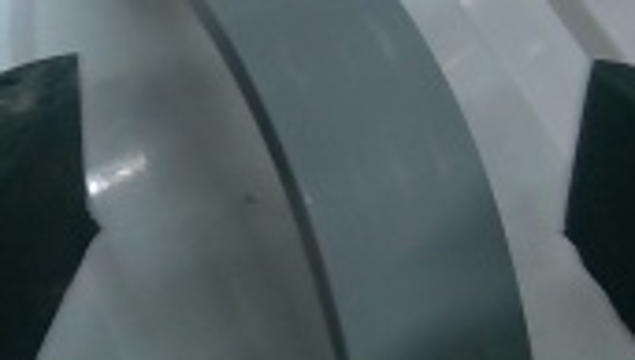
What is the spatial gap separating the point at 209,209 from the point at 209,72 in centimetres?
2.6

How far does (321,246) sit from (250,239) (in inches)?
1.84

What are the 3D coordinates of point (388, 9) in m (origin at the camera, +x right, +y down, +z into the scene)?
(0.009, -0.022, 0.104)

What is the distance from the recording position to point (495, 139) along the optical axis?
0.486 feet

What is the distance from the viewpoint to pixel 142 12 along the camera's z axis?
147mm

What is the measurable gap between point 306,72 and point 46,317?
0.132 ft

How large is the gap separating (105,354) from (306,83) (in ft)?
0.19

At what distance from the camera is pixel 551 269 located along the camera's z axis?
0.460ft

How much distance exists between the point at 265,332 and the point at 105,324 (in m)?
0.03

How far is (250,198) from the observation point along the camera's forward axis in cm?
13.8

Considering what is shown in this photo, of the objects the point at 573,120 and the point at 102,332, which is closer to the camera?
the point at 102,332

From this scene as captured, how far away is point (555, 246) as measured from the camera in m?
0.14

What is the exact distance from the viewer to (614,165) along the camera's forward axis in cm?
9.4

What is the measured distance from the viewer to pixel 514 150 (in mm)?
148

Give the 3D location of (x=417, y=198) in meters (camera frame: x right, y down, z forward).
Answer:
(0.011, 0.002, 0.096)

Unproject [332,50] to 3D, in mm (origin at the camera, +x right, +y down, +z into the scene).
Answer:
(2, -16, 98)

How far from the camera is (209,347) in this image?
0.13m

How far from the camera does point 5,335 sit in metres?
0.08

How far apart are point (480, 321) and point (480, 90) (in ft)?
0.21
